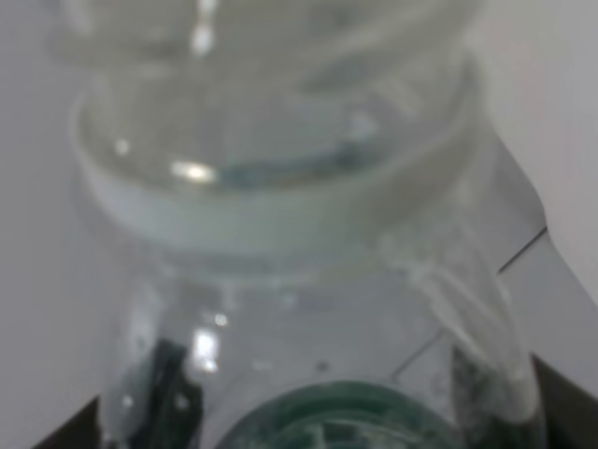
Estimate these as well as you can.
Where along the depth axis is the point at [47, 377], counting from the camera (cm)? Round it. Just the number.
28
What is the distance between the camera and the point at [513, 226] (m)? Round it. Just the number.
0.35
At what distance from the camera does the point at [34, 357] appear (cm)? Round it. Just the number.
28
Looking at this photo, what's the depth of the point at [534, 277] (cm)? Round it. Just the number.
37
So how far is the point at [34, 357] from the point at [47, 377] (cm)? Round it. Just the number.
1
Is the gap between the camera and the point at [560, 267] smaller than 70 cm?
yes
